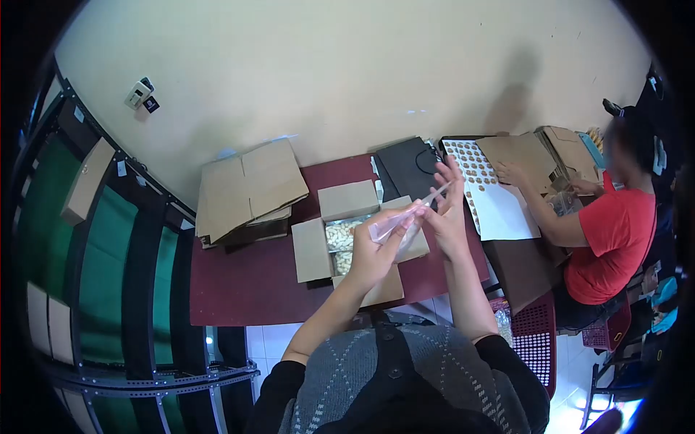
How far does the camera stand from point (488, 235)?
0.688 metres

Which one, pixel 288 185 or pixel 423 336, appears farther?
pixel 288 185

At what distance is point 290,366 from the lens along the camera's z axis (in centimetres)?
31.0

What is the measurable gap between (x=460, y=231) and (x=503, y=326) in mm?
890

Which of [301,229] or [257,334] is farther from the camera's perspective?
[257,334]

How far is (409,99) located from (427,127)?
175mm

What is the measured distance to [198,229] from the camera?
704 millimetres

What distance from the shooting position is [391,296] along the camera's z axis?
574 mm

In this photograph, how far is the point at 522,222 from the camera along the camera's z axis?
0.691 meters

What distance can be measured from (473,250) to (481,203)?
0.635 ft

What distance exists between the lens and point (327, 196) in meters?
0.731

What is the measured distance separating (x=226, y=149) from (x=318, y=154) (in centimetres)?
40.7

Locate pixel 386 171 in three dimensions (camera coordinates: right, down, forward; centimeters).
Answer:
(14.4, -19.7, 87.4)

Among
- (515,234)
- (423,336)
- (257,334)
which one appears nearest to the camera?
(423,336)

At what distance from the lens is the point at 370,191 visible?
740mm

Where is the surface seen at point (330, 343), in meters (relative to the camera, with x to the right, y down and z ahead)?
(-0.031, 0.189, 0.302)

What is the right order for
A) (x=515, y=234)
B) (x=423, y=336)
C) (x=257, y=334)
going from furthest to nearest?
(x=257, y=334)
(x=515, y=234)
(x=423, y=336)

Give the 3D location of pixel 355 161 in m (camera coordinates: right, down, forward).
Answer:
(0.018, -0.265, 0.967)

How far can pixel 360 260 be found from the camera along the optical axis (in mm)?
301

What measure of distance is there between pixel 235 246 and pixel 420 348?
31.62 inches

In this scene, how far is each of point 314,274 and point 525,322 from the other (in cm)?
97.0

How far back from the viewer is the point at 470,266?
323mm

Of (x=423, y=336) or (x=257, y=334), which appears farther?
(x=257, y=334)
